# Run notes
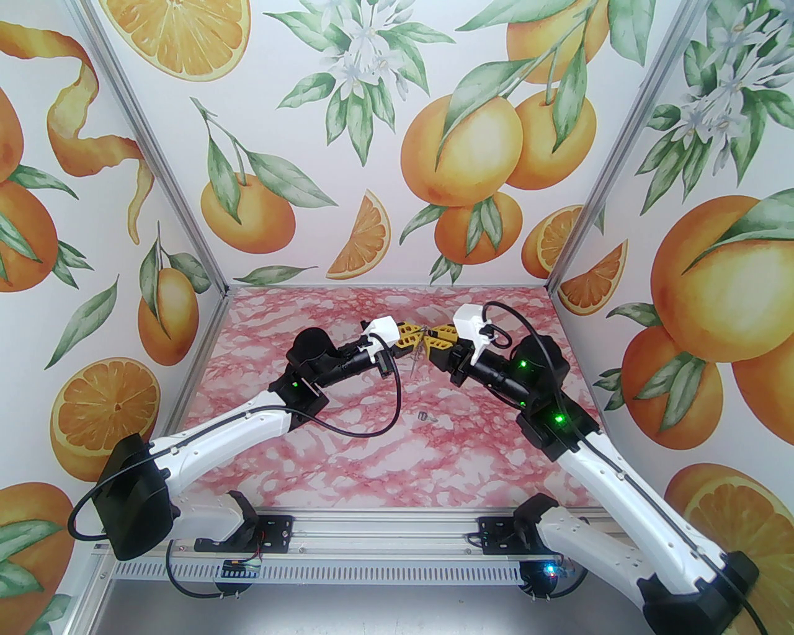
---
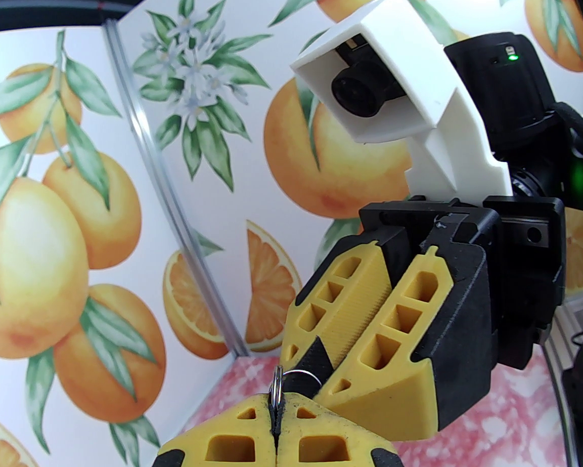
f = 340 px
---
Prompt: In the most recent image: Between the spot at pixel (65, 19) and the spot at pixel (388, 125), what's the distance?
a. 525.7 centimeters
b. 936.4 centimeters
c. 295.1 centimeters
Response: c

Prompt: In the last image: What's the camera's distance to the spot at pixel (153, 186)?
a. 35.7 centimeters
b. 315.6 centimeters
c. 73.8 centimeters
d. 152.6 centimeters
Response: c

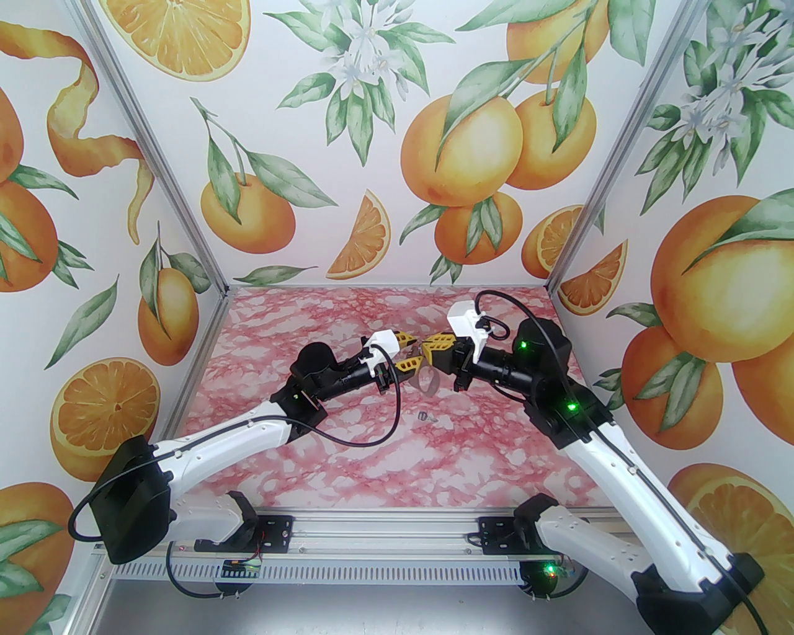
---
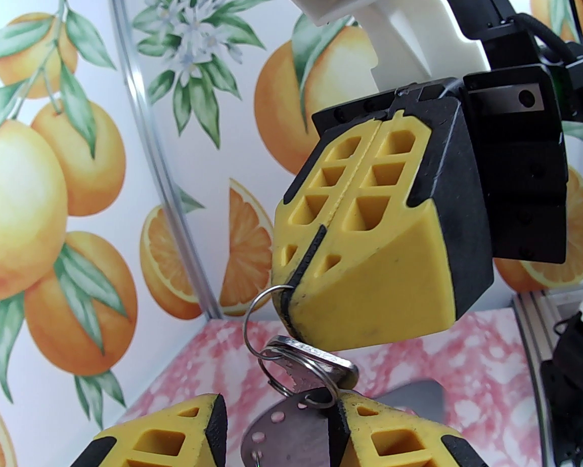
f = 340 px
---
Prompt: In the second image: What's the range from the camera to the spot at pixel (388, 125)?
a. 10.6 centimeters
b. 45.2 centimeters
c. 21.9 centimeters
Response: a

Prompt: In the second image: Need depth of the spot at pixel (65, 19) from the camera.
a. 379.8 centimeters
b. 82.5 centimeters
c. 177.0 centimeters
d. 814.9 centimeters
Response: c

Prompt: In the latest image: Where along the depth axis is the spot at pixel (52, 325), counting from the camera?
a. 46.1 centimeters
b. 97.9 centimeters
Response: a

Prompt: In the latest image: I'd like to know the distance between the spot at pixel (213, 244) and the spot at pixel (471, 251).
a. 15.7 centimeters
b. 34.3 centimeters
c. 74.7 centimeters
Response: c

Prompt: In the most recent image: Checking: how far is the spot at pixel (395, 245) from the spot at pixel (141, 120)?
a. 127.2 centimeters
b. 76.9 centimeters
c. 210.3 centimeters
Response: b

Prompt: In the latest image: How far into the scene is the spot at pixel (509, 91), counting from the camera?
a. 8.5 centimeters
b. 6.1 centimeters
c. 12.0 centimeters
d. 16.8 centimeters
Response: a

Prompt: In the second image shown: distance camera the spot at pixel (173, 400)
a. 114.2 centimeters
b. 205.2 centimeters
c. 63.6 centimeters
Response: c

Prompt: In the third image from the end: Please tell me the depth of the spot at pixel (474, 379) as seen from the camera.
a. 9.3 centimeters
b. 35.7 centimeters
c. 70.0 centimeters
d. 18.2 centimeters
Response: a

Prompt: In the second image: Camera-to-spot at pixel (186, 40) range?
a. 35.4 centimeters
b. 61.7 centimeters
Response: b

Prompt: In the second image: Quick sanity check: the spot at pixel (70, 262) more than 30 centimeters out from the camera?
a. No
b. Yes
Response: b

